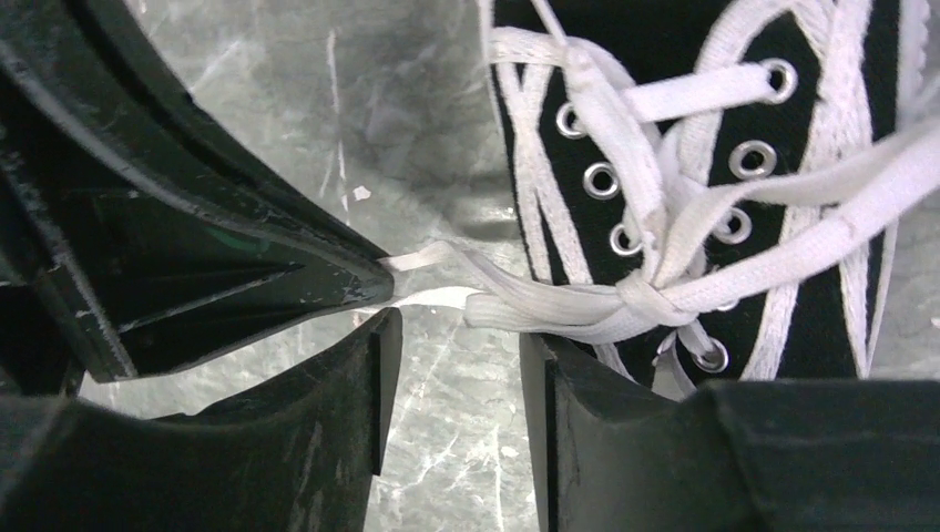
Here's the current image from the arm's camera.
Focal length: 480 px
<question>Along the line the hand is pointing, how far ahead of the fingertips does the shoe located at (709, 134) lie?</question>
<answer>0.5 centimetres</answer>
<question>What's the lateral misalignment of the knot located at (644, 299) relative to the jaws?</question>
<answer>4.1 centimetres right</answer>
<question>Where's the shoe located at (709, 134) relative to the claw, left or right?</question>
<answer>right</answer>
